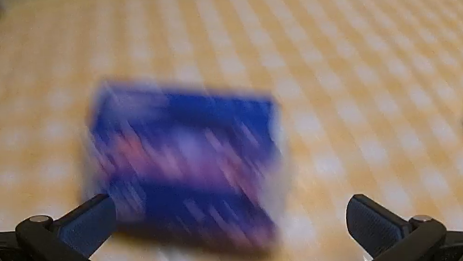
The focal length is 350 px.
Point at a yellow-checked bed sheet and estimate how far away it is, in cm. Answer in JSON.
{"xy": [373, 49], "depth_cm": 32.7}
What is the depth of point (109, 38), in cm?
33.8
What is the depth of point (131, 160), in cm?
18.5
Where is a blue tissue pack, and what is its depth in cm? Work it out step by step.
Pixel: (185, 163)
Edges: (88, 157), (283, 174)
Span in pixels = √((283 − 88)² + (174 − 157)²) = 196 px
True span ≈ 11.2 cm
Distance from the camera = focal length × true span ÷ span in pixels = 350 × 11.2 ÷ 196 = 20.0 cm
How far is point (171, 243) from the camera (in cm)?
19.7
